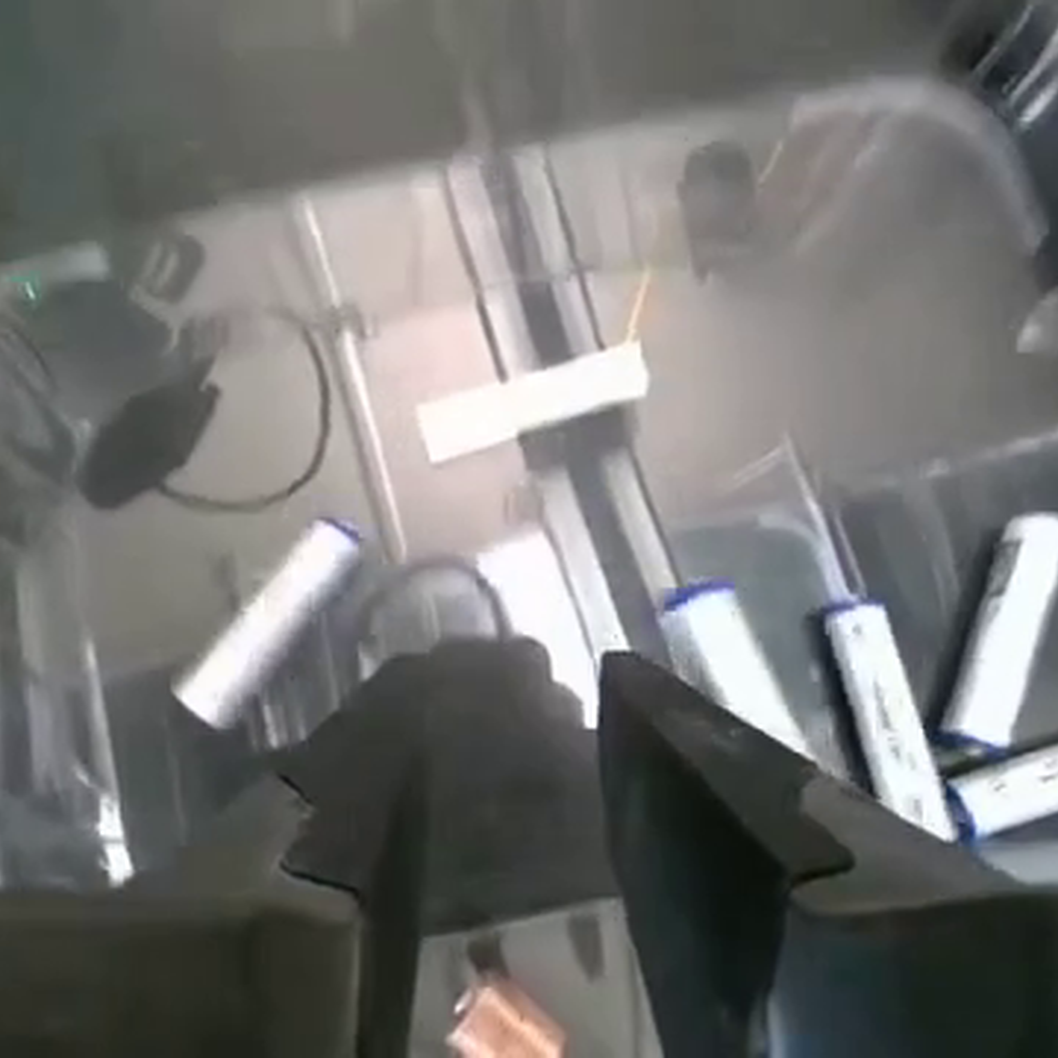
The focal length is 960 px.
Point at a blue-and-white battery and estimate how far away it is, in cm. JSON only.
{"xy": [1035, 542], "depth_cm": 17.4}
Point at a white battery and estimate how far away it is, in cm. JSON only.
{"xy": [224, 677], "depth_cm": 18.4}
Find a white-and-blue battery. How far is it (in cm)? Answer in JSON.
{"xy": [721, 662], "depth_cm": 17.7}
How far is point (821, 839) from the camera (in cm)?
6.4
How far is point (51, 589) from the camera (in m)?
0.189
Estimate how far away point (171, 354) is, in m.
0.198
